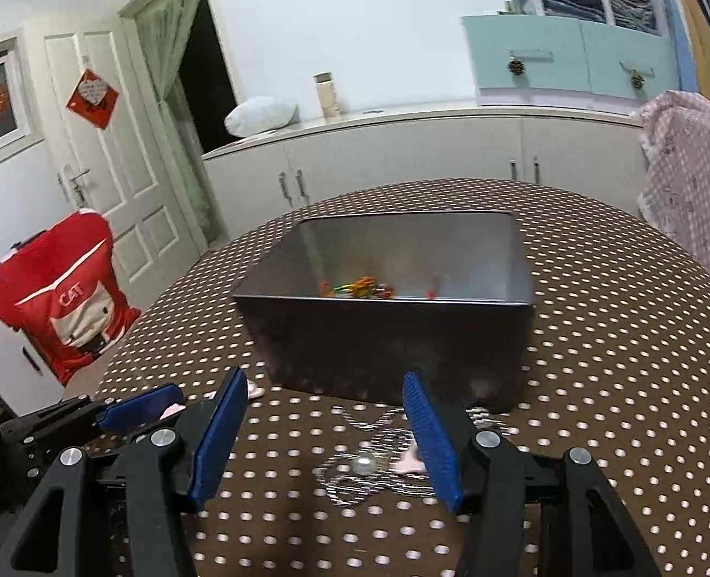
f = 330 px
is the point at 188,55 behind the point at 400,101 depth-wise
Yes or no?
Yes.
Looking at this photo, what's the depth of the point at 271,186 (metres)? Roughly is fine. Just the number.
1.1
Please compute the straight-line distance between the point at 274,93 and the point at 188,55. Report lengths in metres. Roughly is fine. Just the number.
1.0
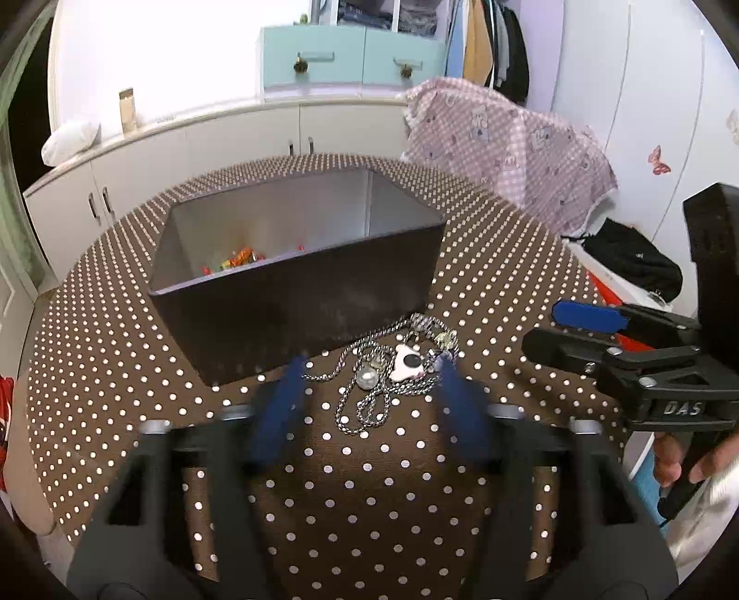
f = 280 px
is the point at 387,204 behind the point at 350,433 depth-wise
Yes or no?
Yes.
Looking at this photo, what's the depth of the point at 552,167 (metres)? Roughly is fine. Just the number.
0.7
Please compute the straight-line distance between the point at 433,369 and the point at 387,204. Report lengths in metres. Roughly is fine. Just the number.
0.1
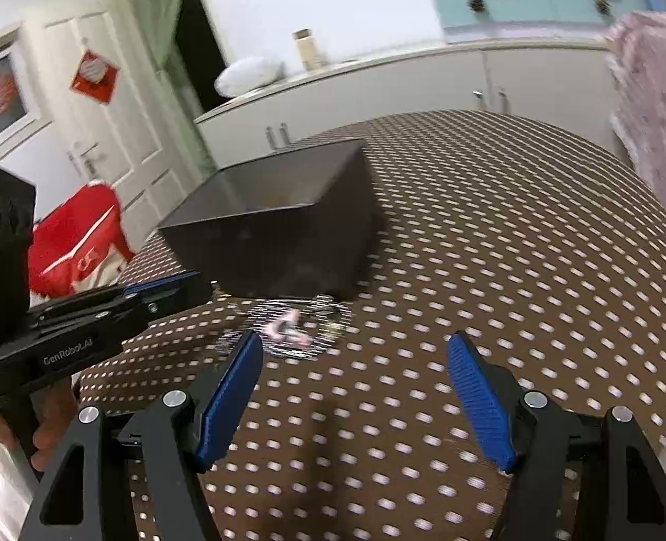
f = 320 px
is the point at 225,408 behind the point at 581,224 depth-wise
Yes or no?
No.
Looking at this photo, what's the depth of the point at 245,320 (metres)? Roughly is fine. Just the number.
0.2
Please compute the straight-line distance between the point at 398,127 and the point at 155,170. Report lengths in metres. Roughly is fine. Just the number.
2.0
